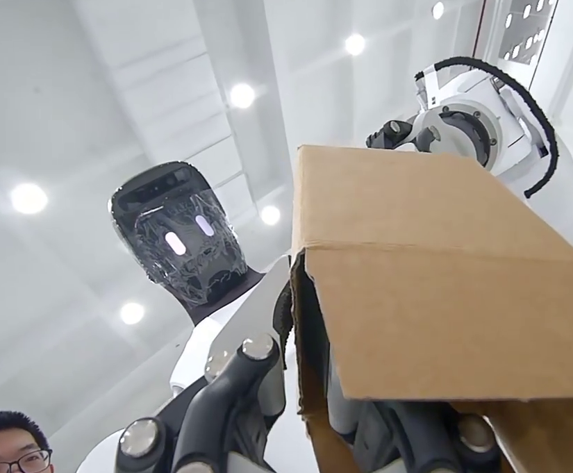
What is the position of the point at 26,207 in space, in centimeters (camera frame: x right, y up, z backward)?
(-230.6, 24.3, -317.2)

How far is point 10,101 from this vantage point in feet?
9.658

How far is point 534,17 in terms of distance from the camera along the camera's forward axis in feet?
17.280

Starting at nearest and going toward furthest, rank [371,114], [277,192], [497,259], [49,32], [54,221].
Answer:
[497,259], [49,32], [54,221], [277,192], [371,114]

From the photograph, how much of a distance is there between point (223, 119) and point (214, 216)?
3.607 m

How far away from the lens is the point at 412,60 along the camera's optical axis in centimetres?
543.0

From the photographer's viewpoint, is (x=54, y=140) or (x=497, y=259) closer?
(x=497, y=259)

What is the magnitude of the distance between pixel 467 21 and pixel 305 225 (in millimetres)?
7371

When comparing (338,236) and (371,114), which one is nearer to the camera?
(338,236)

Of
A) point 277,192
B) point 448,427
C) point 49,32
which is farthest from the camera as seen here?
point 277,192

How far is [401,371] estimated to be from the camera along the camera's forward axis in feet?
0.230

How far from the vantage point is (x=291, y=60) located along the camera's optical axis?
168.17 inches

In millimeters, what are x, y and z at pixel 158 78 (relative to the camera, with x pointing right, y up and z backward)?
(-1212, 1464, -3375)

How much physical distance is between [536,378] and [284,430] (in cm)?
31.2

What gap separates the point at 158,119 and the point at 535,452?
150.17 inches

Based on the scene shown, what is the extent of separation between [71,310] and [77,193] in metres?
1.195

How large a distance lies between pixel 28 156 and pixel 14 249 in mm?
835

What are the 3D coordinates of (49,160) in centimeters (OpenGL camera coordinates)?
(-209.5, 65.7, -318.8)

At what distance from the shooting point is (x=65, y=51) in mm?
3051

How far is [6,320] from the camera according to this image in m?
3.285

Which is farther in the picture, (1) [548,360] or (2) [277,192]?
(2) [277,192]

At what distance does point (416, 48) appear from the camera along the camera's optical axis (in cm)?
539.5

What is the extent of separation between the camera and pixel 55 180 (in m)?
3.247
